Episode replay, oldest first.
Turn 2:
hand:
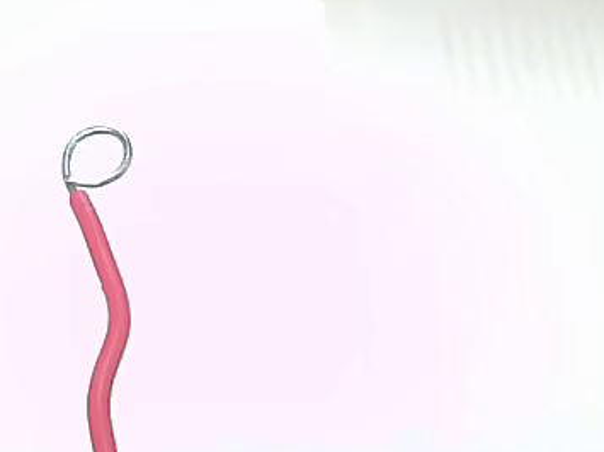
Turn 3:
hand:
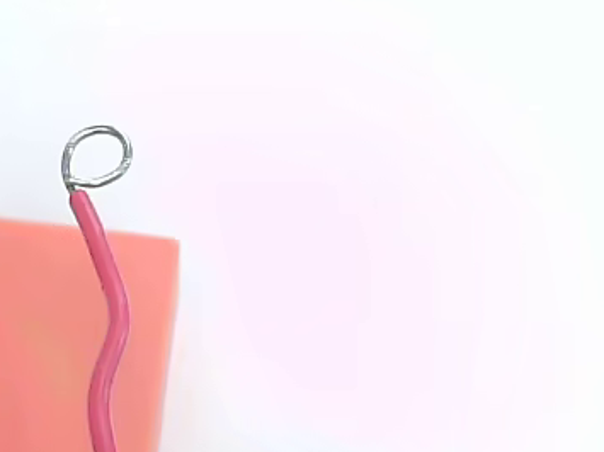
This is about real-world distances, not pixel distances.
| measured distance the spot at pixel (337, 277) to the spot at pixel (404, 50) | 2.6 inches |
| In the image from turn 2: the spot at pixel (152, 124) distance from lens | 10.8 inches |
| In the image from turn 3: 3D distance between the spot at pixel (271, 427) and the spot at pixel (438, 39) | 4.4 inches |
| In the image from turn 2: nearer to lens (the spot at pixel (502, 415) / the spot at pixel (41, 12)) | The spot at pixel (502, 415) |
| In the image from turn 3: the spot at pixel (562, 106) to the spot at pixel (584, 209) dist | 1.2 inches |
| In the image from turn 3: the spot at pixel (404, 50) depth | 12.0 inches |
